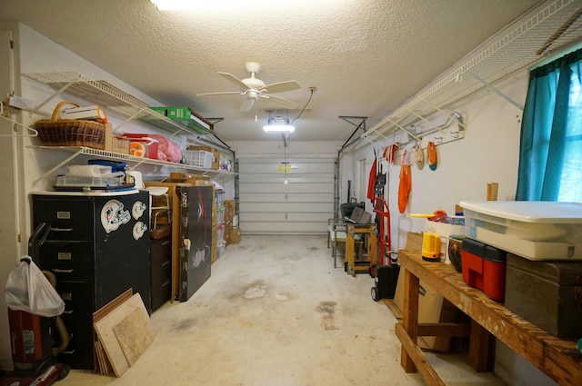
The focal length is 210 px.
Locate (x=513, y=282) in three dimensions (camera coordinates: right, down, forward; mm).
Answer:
(871, 353, 827)

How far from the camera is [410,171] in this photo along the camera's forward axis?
293cm

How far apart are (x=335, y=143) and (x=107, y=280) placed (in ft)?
18.1

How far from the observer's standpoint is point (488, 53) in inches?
53.5

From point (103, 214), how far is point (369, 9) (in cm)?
242

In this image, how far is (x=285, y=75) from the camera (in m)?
2.27

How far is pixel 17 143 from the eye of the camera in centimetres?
156

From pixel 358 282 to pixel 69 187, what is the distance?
3.39 metres

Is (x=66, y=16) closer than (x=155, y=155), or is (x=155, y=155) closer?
(x=66, y=16)

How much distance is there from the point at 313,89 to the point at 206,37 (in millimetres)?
1326

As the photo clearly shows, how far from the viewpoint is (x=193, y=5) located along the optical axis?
1.23 meters

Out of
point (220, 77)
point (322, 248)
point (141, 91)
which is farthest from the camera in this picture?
point (322, 248)

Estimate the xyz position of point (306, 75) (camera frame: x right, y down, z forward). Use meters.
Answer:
(0.17, -1.27, 2.28)

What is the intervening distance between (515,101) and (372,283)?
2579mm

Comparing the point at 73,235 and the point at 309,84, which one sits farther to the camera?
the point at 309,84

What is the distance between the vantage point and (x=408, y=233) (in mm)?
2486

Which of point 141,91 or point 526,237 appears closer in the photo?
point 526,237

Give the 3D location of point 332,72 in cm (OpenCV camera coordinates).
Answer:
(43, -126, 220)

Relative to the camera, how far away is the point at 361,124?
402cm

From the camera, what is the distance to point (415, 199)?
2.84m

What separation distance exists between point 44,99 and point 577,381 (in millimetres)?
3248

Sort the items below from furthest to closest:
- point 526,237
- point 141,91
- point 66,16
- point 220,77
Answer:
point 141,91, point 220,77, point 66,16, point 526,237

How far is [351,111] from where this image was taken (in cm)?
344
